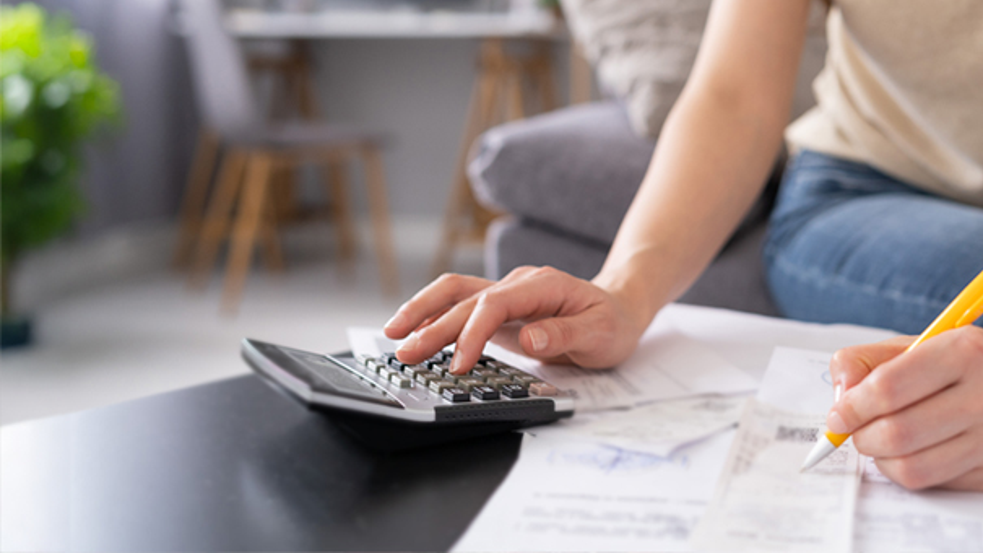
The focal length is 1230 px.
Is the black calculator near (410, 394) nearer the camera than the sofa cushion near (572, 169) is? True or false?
true
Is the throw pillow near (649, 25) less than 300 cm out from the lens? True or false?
true
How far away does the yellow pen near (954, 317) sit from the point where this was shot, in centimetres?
52.6 cm
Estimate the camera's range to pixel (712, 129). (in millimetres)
813 mm
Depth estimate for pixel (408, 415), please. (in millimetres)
501 mm
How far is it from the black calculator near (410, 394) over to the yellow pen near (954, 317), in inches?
9.3 in
